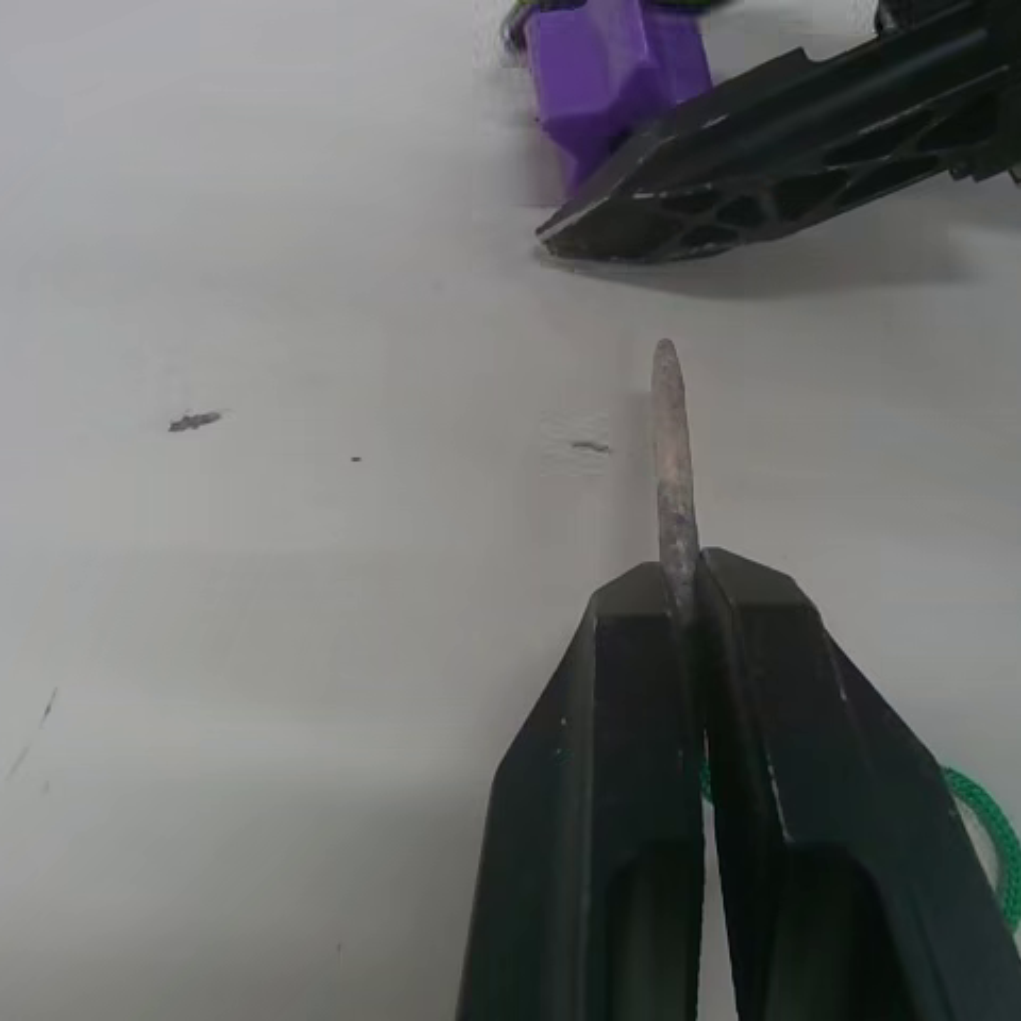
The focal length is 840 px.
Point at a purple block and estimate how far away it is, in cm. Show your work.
Location: (615, 62)
Edges: (539, 105), (706, 63)
Size in pixels = sqrt((706 - 539)**2 + (105 - 63)**2) = 172 px
Real size ~ 3.0 cm
Depth = focal length * real size / size in pixels = 840 * 3.0 / 172 = 14.7 cm
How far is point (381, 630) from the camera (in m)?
0.113
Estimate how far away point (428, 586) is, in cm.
11.7
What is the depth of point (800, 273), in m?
0.154
